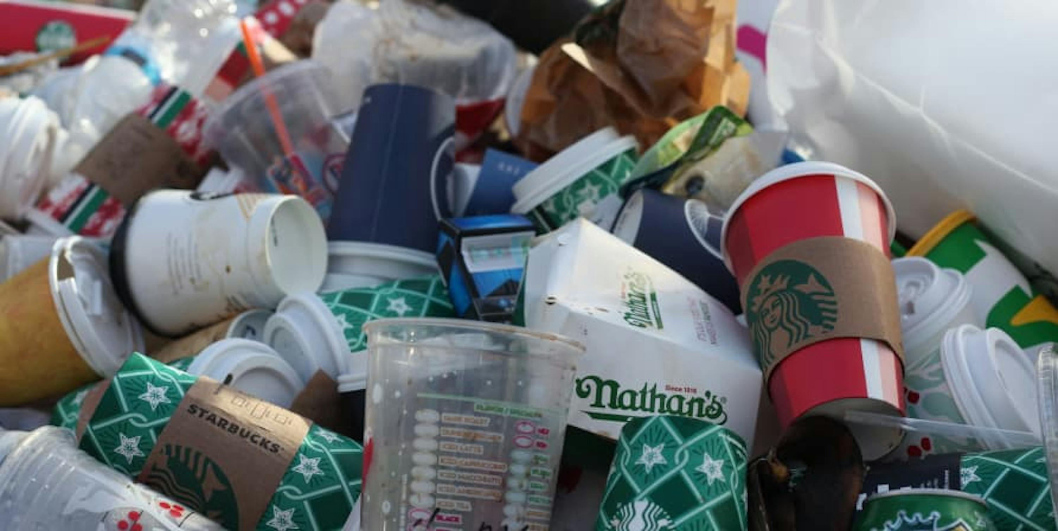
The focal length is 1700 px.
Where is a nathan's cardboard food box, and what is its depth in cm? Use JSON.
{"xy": [638, 335], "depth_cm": 84.8}
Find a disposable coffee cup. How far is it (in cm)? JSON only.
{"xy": [813, 306], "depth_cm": 85.6}
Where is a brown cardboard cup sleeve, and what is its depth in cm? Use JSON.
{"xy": [820, 297], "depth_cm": 85.7}
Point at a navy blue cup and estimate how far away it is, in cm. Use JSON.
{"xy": [397, 168], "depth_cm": 109.8}
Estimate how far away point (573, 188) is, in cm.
108.8
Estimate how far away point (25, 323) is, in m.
1.00
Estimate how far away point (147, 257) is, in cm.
104.4
